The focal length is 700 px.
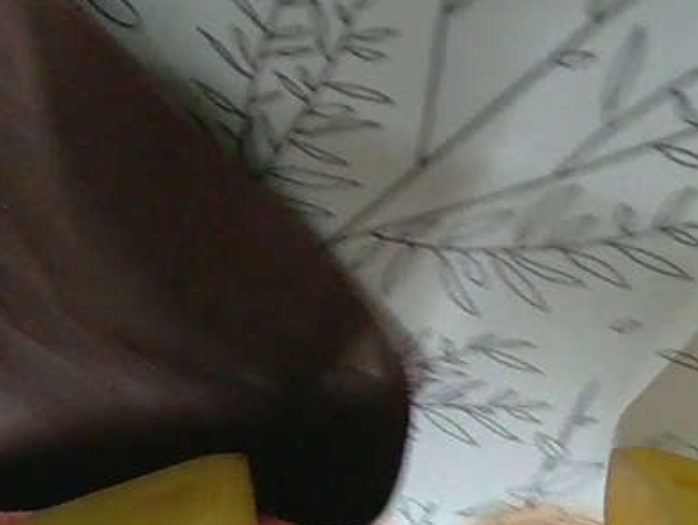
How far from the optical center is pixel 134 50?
7.0 cm

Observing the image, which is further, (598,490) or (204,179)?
(598,490)

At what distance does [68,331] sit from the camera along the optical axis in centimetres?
9.3

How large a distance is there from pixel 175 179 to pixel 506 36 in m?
0.038

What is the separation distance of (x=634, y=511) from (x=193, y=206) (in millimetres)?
63

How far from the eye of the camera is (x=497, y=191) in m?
0.070

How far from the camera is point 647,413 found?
87 mm

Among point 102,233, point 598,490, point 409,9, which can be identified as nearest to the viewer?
point 409,9

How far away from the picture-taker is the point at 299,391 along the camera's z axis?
0.315ft

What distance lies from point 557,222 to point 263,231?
32mm

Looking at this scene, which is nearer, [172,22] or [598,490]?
[172,22]

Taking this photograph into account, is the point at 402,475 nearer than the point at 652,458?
No

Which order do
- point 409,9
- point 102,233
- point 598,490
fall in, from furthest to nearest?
point 598,490, point 102,233, point 409,9

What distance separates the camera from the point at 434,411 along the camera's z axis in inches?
3.85

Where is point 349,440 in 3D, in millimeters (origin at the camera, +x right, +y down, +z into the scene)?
(0, 25, 100)

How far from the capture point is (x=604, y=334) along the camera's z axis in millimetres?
80

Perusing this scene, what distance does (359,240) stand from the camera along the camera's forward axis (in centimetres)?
8.0

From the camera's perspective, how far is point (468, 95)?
0.064 m

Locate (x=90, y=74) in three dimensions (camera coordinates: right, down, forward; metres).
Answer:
(-0.025, -0.018, 0.069)

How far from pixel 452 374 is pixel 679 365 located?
2.8 cm

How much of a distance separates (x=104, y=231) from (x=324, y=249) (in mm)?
24

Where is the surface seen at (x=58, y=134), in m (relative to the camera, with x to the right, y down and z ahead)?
(-0.029, -0.013, 0.073)

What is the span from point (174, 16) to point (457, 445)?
2.72 inches
